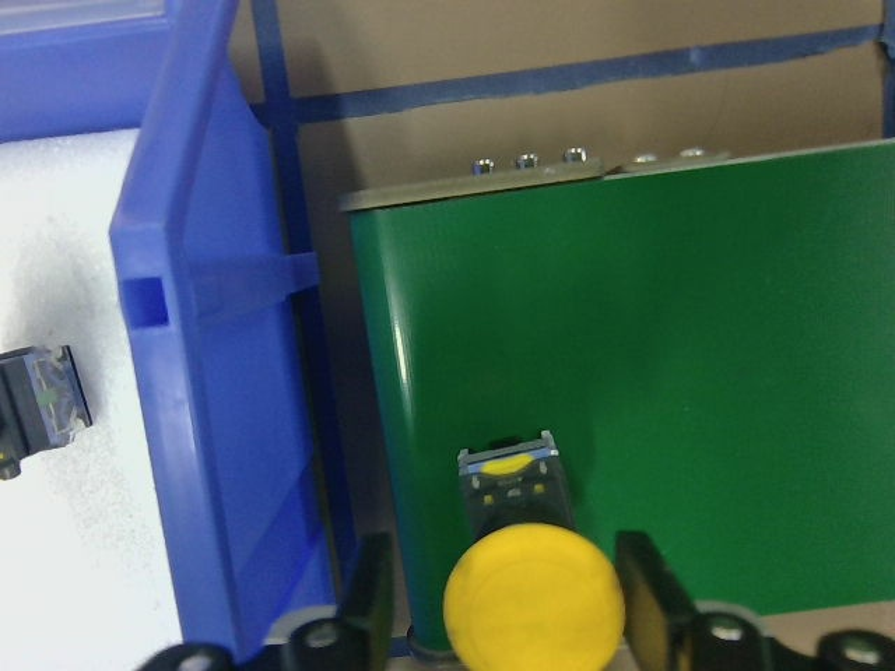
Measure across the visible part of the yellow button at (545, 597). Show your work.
Physical size ≈ 4.1 cm
Opposite edges: (445, 597), (621, 597)
Apparent size = 621 - 445 = 176 px
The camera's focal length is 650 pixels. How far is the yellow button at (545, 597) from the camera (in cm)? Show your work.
Depth = focal length · physical size / apparent size = 650 · 4.1 / 176 = 15.1 cm
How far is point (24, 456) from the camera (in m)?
0.216
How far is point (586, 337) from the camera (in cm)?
20.3
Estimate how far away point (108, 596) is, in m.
0.262
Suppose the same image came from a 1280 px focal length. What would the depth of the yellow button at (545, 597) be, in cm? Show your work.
Depth = focal length · physical size / apparent size = 1280 · 4.1 / 176 = 29.8 cm
